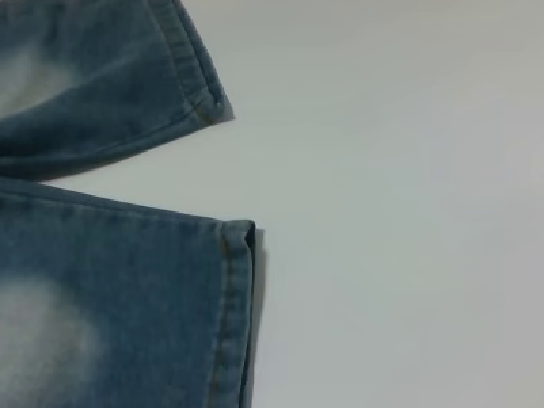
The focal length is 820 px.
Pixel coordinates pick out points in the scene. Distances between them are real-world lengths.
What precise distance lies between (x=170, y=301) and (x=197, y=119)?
0.494 ft

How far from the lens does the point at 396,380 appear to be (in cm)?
42.7

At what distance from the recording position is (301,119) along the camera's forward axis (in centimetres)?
56.3

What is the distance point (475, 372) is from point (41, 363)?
0.23 metres

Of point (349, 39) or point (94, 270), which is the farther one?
point (349, 39)

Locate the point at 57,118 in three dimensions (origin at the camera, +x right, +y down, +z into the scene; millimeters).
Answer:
(-144, -57, 555)

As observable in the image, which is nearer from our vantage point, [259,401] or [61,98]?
[259,401]

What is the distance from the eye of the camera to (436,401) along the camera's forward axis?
418 mm

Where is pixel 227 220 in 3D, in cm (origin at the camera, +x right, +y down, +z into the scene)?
(-2.7, 1.0, 50.4)

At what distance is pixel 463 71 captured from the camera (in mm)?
591

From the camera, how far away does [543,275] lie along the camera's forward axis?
0.47 m

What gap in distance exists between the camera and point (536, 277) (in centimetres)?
46.9

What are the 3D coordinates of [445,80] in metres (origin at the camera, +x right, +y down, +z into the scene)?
(0.121, -0.086, 0.585)

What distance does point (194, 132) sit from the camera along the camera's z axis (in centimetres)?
55.7

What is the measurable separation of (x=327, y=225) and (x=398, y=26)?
20.4cm

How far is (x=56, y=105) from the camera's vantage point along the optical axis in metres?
0.56

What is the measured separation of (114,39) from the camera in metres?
0.62

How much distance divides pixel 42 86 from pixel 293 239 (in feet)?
0.74

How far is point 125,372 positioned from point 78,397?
0.090 feet

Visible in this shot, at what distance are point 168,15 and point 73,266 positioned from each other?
242mm
